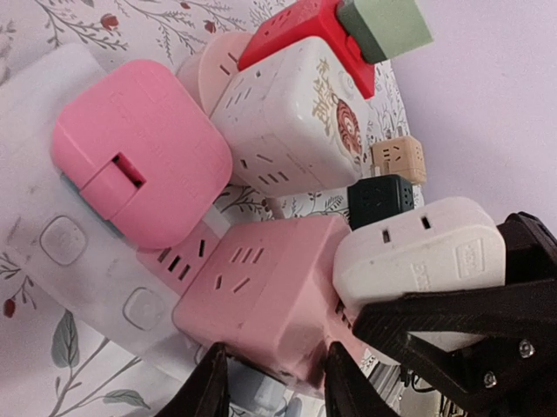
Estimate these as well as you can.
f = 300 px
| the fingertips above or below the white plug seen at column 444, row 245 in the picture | below |
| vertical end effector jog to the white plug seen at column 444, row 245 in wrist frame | up by 46 mm |
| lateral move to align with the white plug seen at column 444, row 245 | right by 46 mm |
